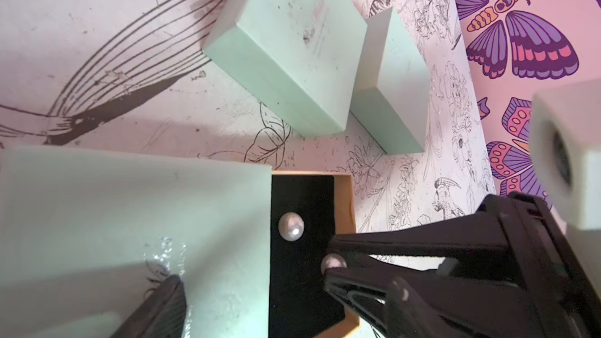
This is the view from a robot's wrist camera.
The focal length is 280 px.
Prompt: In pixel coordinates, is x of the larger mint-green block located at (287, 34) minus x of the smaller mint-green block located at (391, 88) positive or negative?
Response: negative

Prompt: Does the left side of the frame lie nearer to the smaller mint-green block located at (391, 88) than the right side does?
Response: no

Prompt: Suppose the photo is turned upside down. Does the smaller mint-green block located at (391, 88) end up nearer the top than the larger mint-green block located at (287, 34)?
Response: yes

